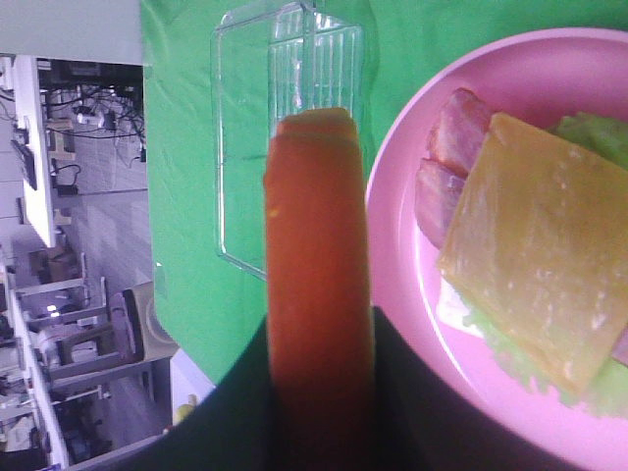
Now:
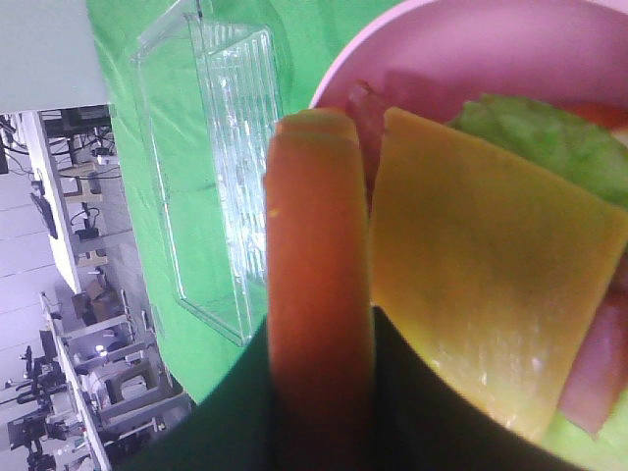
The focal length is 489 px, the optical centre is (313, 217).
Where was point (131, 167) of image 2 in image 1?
[159, 128]
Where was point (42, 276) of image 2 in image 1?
[1, 227]
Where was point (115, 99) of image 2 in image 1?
[153, 62]
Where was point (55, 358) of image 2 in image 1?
[4, 312]
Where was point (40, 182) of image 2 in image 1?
[25, 130]
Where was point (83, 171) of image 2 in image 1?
[59, 127]
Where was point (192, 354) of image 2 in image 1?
[199, 315]
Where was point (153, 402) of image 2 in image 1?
[101, 369]
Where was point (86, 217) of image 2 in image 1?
[55, 174]
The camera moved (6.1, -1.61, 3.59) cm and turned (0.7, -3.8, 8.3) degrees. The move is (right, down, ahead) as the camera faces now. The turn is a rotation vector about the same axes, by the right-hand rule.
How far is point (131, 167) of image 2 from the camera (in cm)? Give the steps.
In image 1: (159, 128)
Lens distortion: small
Without the rotation = (159, 128) rotated by (-0.7, 3.8, -8.3) degrees = (184, 156)
Disparity in x = 184 − 131 = 53 px
Pixels from centre = 184 − 313 = -129 px
Depth = (focal length × move right − pixels from centre × move ahead) ÷ disparity = (489 × 6.1 − (-129) × 3.59) ÷ 53 = (2982.9 − (-463.11)) ÷ 53 = 3446.01 ÷ 53 = 65.0 cm
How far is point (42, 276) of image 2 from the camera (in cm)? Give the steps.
In image 1: (1, 227)
Lens distortion: small
Without the rotation = (1, 227) rotated by (-0.7, 3.8, -8.3) degrees = (49, 273)
Disparity in x = 49 − 42 = 7 px, too small to triangulate
Depth by eye ≈ 489.8 cm
